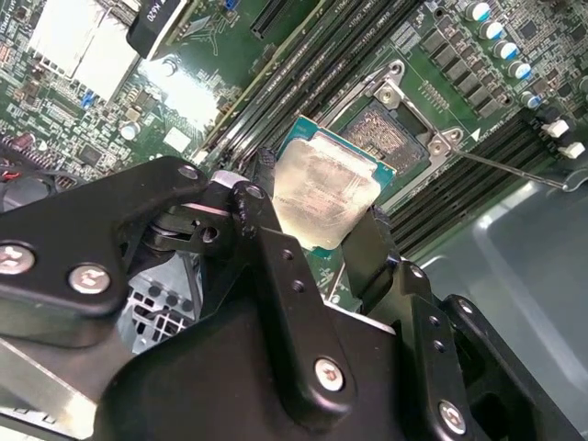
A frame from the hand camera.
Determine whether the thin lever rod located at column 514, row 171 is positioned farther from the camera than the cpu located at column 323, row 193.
yes
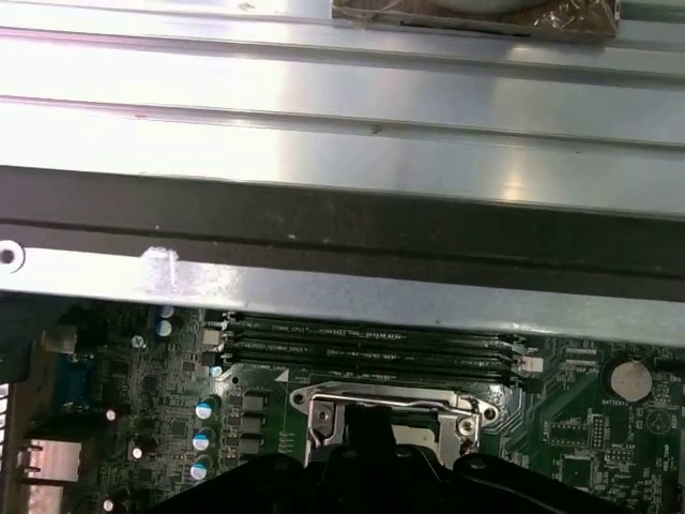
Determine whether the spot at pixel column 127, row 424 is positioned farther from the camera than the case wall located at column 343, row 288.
yes
